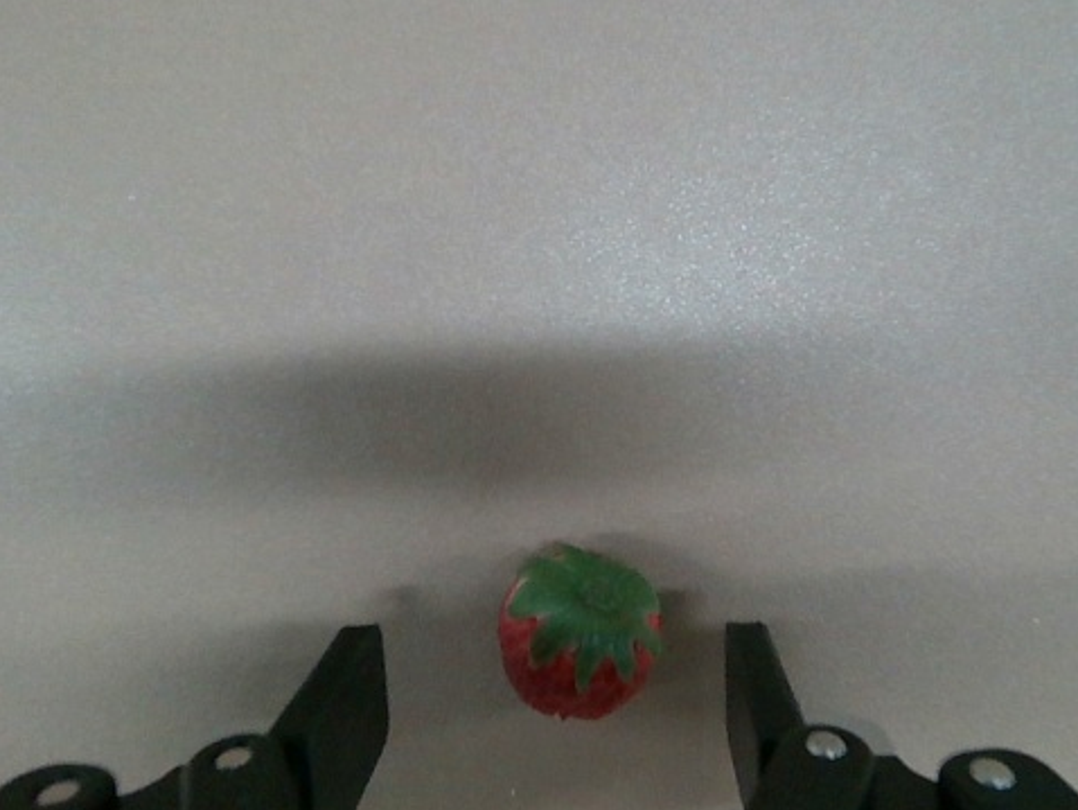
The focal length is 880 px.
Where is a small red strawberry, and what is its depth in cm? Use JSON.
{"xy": [580, 641], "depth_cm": 15.4}
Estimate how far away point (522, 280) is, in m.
0.17
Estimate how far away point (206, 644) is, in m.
0.17
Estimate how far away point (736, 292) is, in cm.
17.2
